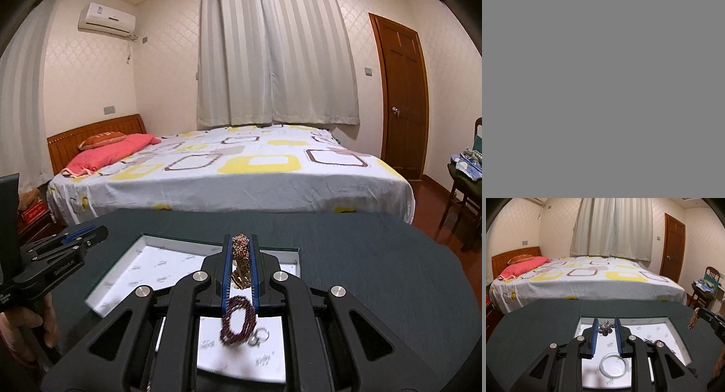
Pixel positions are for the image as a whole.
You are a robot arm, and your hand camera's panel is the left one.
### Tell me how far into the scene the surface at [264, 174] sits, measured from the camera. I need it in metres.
0.499 metres

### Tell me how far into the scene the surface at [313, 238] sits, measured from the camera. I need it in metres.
0.365 metres

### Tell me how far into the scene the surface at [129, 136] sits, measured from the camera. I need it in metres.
1.411 metres

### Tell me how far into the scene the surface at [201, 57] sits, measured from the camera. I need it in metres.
1.512 metres

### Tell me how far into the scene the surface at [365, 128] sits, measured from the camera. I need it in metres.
1.547 metres

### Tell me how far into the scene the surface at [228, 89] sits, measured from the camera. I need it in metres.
1.630 metres

